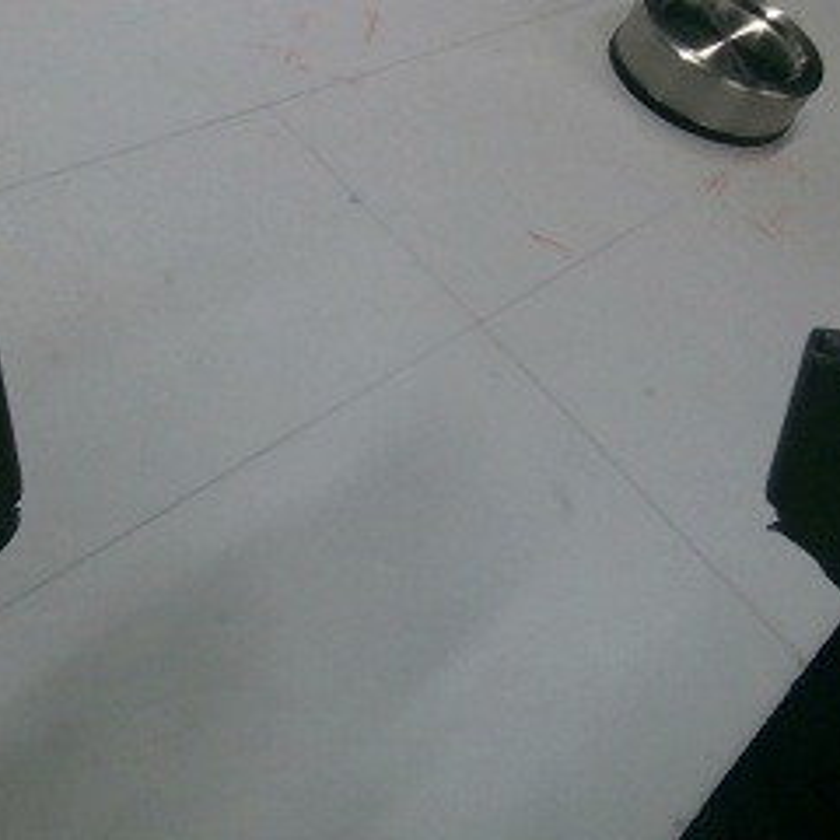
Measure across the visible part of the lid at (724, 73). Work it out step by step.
True size ≈ 7.0 cm
Opposite edges: (617, 73), (820, 73)
Size in pixels = 820 - 617 = 203 px
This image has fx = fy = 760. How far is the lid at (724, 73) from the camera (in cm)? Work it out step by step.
Distance = focal length * true size / size in pixels = 760 * 7.0 / 203 = 26.2 cm
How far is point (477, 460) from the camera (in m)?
0.174
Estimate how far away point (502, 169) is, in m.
0.230
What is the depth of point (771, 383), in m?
0.210
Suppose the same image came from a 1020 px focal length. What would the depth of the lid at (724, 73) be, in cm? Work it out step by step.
Distance = focal length * true size / size in pixels = 1020 * 7.0 / 203 = 35.2 cm
